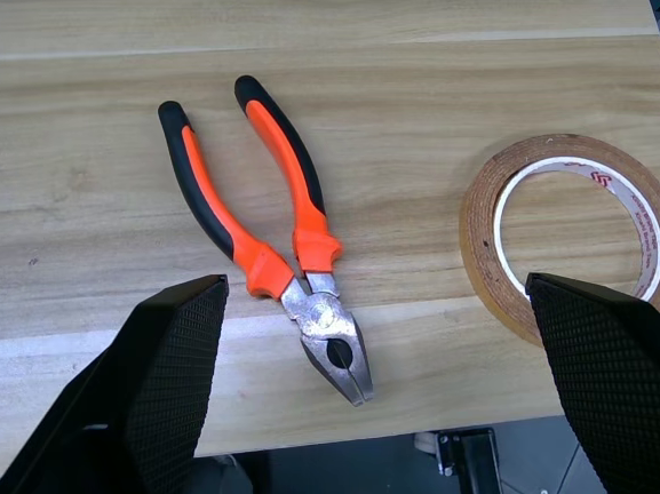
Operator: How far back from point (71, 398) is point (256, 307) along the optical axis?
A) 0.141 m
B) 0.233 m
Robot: A
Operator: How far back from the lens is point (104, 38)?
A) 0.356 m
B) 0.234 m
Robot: B
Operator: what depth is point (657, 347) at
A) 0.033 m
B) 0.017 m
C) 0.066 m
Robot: C
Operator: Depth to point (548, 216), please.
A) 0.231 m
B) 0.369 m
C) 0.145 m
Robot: A
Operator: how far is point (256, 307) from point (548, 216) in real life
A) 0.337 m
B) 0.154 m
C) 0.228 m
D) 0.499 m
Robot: B
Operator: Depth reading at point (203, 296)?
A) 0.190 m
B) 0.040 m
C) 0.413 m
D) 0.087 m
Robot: D
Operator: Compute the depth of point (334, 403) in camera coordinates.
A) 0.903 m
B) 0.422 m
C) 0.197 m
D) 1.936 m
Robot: C
